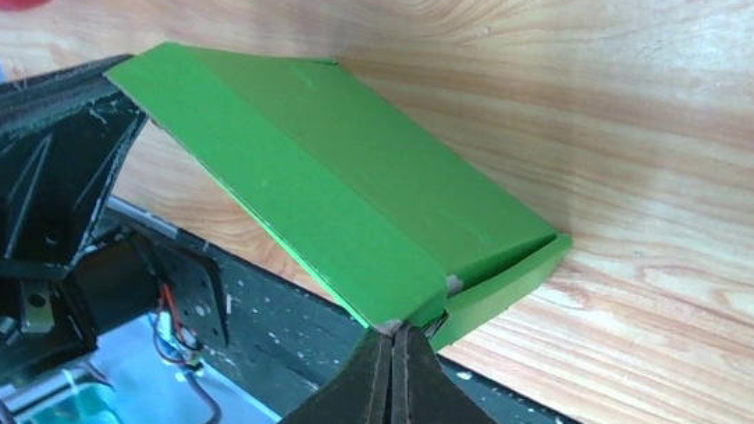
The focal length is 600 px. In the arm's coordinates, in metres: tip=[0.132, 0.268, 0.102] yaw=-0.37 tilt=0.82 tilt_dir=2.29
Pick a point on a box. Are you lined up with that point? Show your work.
Box: pixel (323, 189)
Going straight down, the gripper lands at: (510, 251)
Offset right in the image ≈ -0.034 m
Offset up in the image ≈ 0.027 m
Image right, in the arm's axes = (cos(yaw), sin(yaw)) = (cos(-0.37), sin(-0.37)) = (0.932, -0.362)
Image up, in the arm's axes = (-sin(yaw), cos(yaw)) = (0.362, 0.932)
Move = offset right · image right + offset up · image up = -0.034 · (0.932, -0.362) + 0.027 · (0.362, 0.932) = (-0.022, 0.037) m
Goal = tip + move = (0.132, 0.268) + (-0.022, 0.037) = (0.110, 0.305) m
Length of the move = √((-0.022)² + 0.037²) = 0.043 m
Lined up (within 0.02 m)? 0.043 ≥ 0.02, so no
